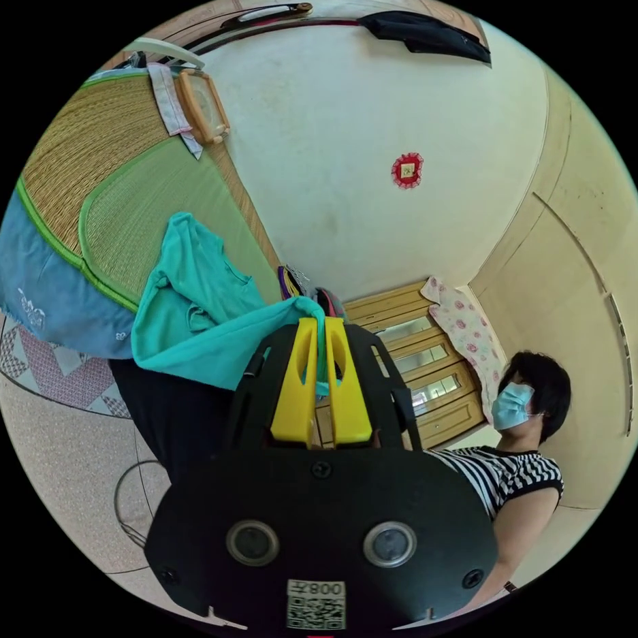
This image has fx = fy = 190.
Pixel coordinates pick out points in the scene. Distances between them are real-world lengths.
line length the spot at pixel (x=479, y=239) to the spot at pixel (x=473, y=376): 2488 millimetres
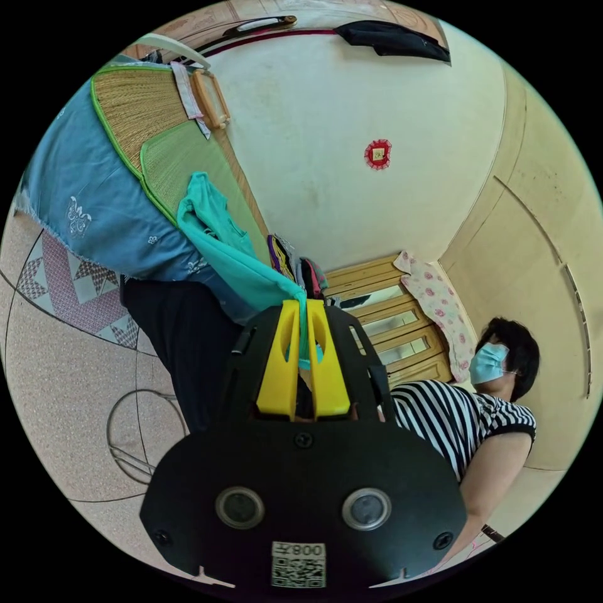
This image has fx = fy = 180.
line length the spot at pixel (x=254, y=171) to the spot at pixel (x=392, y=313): 3202 millimetres
